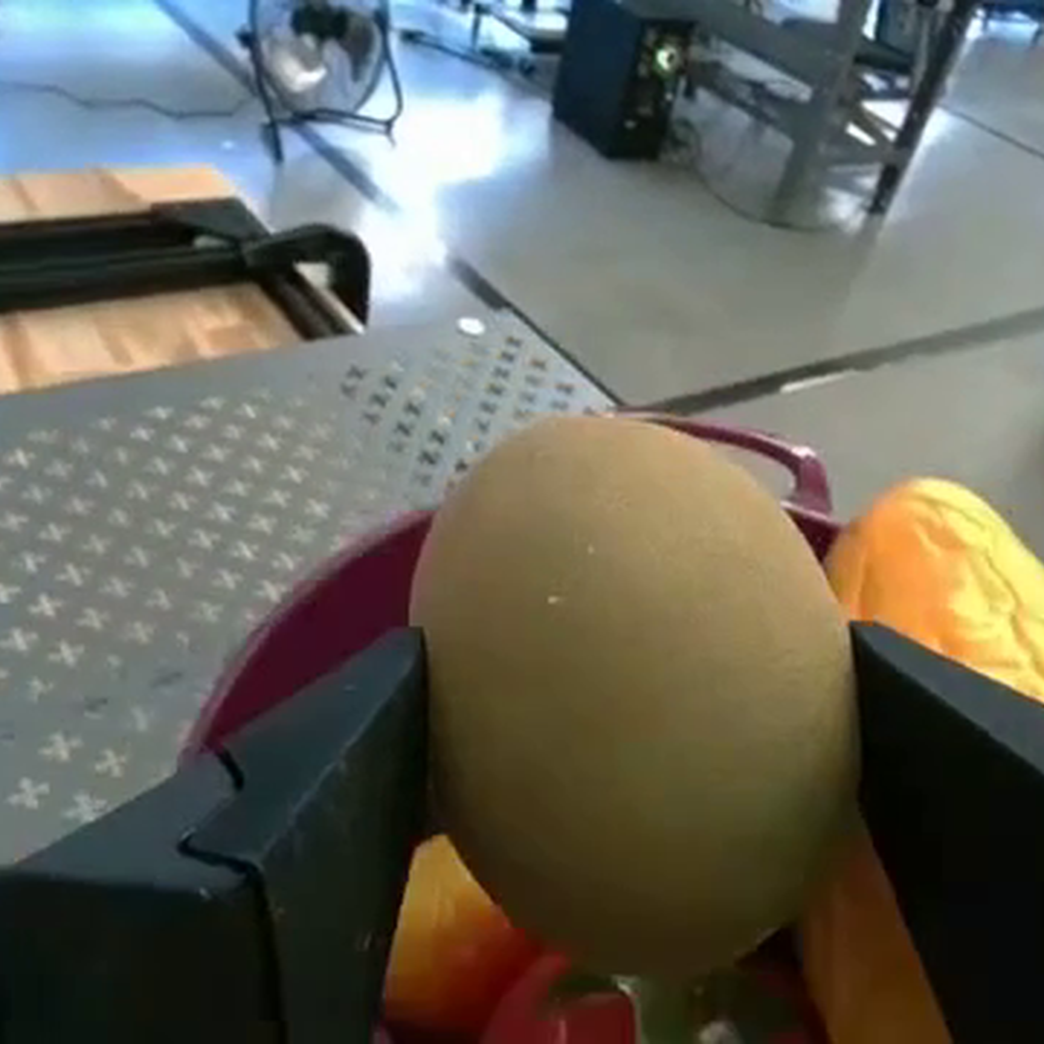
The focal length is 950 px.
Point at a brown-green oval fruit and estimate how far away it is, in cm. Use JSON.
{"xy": [630, 682], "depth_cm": 8.5}
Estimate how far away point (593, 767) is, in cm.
8.4
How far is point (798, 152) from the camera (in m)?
3.123
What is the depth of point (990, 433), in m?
2.386
